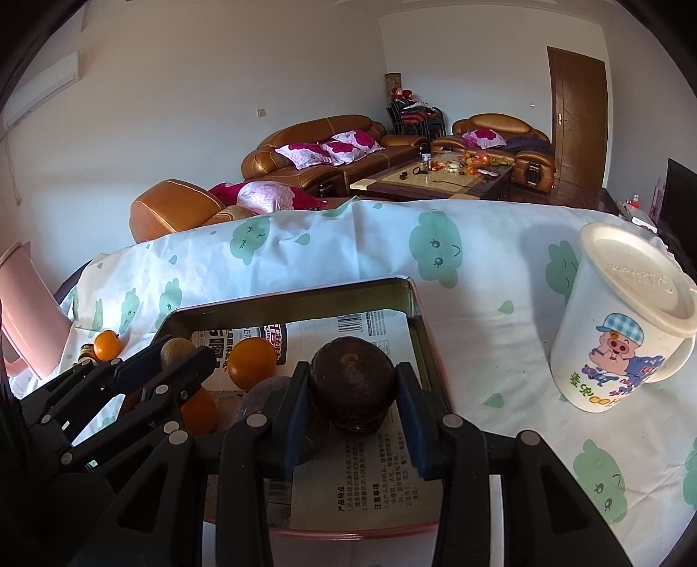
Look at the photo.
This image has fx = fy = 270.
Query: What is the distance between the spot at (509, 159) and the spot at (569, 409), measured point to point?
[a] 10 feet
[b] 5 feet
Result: a
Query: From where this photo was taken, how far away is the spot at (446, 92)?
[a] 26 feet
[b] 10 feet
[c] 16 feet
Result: b
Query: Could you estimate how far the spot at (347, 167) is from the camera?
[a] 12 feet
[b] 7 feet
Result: b
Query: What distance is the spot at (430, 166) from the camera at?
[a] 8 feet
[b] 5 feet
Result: b
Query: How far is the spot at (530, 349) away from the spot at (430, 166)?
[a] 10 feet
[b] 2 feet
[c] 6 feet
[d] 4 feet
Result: c
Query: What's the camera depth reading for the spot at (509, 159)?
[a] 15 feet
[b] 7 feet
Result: b
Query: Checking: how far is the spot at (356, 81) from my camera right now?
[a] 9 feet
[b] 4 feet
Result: a
